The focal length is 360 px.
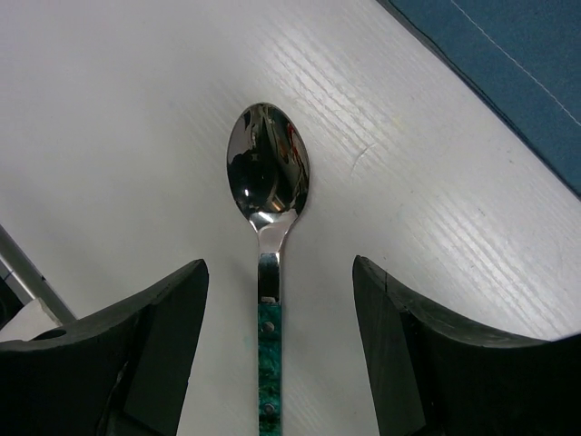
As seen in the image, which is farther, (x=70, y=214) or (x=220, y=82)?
(x=70, y=214)

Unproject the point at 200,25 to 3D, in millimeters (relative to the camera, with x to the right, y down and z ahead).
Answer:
(-48, -102, 186)

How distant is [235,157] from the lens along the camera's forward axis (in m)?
0.171

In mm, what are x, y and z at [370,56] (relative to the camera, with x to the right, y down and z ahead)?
(38, -80, 174)

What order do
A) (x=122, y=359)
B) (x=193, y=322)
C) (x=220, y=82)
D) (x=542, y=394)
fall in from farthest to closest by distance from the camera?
(x=220, y=82), (x=193, y=322), (x=122, y=359), (x=542, y=394)

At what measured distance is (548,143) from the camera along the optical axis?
0.164 metres

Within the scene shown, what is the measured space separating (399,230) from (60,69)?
208 mm

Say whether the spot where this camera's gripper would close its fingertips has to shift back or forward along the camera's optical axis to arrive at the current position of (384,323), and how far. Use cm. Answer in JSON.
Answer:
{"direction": "back", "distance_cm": 4.8}

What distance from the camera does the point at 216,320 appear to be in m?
0.198

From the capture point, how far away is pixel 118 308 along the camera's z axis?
0.094m

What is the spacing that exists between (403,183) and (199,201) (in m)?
0.107

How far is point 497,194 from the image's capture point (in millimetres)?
170

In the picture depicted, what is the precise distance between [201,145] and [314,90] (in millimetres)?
66

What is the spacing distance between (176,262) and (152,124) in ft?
0.251

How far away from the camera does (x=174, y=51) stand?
0.190 metres

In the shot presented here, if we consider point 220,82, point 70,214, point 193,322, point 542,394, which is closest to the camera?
point 542,394

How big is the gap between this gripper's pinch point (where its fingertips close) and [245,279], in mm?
50

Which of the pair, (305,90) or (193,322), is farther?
(305,90)

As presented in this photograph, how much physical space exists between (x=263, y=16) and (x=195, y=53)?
0.132 ft

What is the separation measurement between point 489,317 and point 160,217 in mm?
179

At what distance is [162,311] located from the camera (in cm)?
9.8

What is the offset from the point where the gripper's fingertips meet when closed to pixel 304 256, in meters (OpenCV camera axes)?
(0.012, 0.000, 0.039)

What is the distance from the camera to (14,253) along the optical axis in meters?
0.217

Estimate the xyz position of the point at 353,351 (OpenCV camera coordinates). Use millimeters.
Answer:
(32, 68, 188)

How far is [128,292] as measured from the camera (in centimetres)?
20.7

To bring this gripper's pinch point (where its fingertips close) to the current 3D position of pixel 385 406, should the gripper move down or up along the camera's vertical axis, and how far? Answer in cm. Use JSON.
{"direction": "down", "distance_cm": 3.4}
